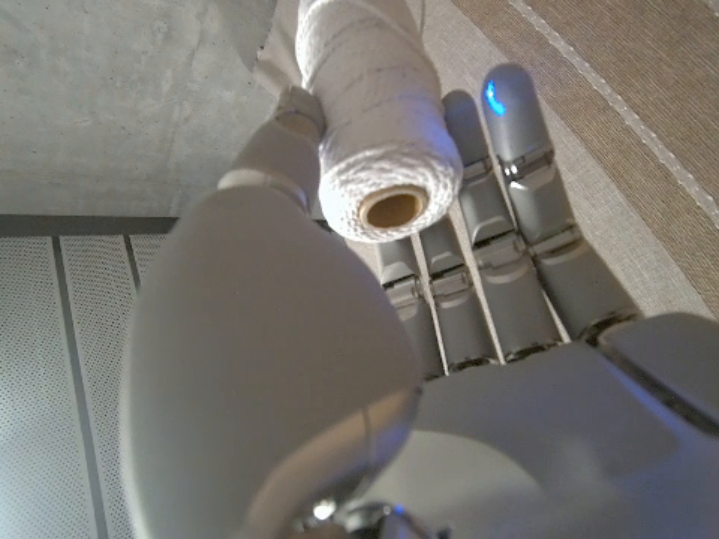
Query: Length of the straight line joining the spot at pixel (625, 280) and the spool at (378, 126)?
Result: About 0.446 metres
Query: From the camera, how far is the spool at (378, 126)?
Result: About 0.104 metres
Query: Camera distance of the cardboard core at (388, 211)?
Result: About 0.121 metres
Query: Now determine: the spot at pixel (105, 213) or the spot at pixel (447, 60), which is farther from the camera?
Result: The spot at pixel (105, 213)
